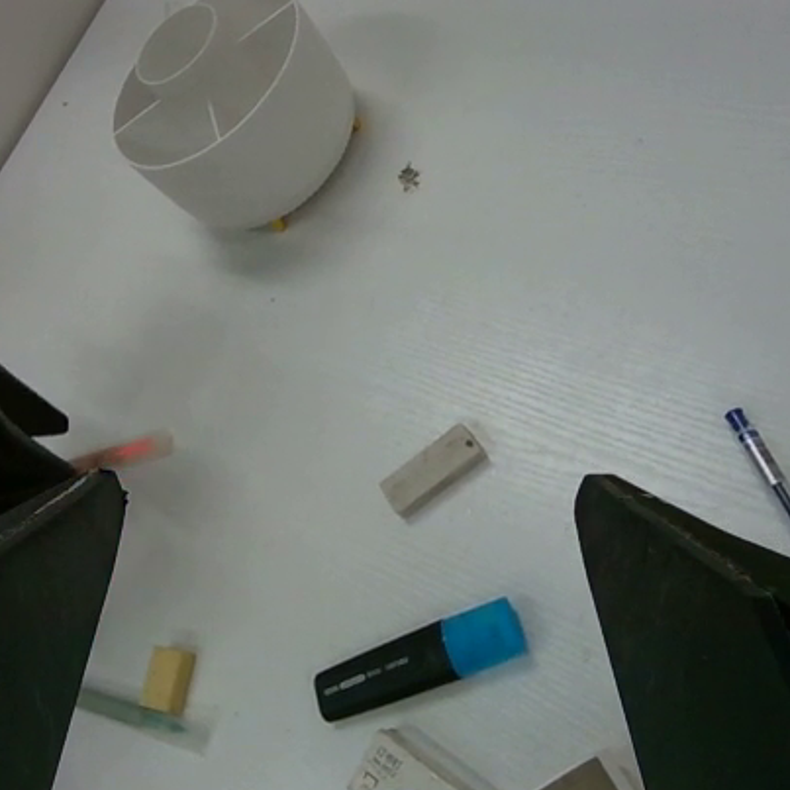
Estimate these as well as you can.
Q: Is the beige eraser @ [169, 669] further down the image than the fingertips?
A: yes
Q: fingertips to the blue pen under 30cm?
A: yes
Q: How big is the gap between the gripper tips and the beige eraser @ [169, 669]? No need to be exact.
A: 32cm
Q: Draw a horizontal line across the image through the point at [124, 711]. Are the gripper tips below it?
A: no
